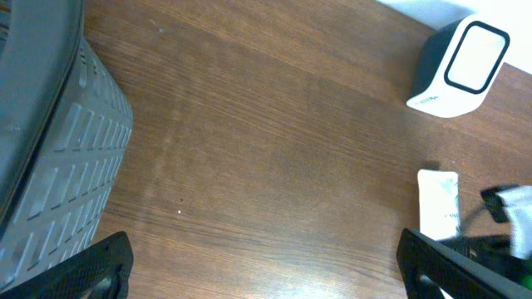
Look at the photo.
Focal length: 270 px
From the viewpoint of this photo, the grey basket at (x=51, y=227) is 16.5 cm away.
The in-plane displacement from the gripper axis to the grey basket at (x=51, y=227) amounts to 13.3 cm to the left and 4.3 cm down.
